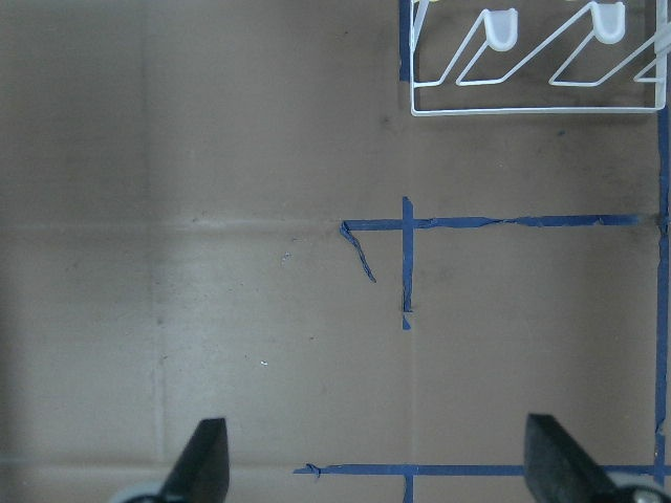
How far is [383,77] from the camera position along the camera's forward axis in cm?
46.2

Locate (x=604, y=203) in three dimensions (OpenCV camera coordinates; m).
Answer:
(0.251, -0.045, 0.457)

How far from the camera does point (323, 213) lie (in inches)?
18.55

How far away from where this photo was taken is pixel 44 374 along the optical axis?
19.38 inches

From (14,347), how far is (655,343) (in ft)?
2.07

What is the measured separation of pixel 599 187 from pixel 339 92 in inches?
10.25

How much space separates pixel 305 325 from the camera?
0.48 meters

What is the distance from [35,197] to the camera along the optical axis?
48.4 cm

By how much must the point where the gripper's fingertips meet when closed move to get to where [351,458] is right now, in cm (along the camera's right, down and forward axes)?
(0.2, 14.7, 32.1)

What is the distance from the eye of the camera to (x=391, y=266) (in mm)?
470

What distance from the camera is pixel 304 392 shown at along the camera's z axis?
0.48 meters

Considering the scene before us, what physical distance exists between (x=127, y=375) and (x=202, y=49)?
330mm

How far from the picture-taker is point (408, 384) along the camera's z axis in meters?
0.47

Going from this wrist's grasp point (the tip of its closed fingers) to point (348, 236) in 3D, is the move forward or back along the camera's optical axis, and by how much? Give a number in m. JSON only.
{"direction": "forward", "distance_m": 0.311}

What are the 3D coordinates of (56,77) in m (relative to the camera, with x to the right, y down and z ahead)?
(-0.277, -0.172, 0.478)

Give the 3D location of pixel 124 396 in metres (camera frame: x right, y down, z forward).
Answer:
(-0.214, 0.146, 0.489)

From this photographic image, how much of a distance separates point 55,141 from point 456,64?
1.303 feet

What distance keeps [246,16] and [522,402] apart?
45.6 cm

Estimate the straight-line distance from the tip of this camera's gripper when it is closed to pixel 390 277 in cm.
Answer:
31.5

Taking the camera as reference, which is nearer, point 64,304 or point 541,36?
point 541,36

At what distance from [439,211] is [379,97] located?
12.2 centimetres

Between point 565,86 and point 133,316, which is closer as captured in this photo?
point 565,86

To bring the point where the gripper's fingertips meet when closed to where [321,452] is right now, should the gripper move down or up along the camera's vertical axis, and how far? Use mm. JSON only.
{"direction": "down", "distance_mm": 141}

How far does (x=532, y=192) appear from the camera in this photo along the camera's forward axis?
0.46 metres

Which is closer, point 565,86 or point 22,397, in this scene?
point 565,86
